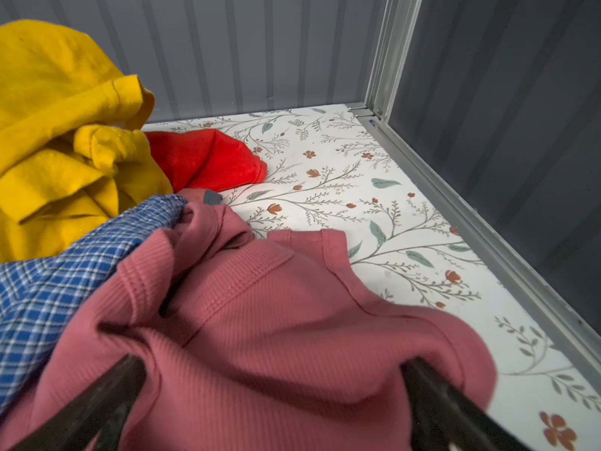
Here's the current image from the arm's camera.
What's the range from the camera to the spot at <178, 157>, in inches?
9.7 inches.

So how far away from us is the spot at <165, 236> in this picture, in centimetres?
11.1 centimetres.

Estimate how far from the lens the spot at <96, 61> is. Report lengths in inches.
6.6 inches.

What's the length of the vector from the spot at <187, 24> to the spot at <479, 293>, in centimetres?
46.1 centimetres.

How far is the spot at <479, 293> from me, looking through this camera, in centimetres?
21.3 centimetres.

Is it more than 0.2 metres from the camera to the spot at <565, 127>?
Yes.

